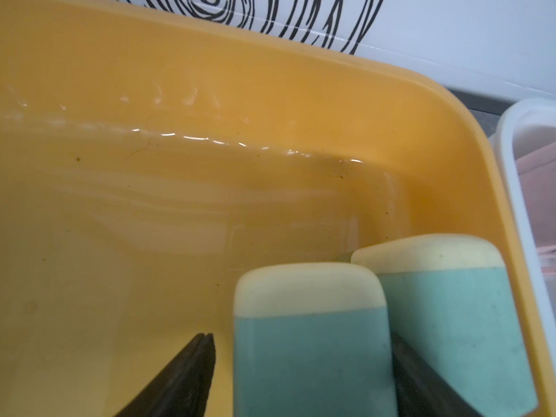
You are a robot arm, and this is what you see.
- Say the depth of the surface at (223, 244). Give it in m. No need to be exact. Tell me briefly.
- Around 0.15 meters.
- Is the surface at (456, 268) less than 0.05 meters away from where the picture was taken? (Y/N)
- N
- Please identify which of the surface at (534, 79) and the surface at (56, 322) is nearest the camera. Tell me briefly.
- The surface at (56, 322) is closest.
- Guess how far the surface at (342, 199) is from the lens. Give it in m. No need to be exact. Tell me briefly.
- 0.17 meters from the camera.
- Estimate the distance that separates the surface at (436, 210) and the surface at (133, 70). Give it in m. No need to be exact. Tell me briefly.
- Close to 0.19 meters.
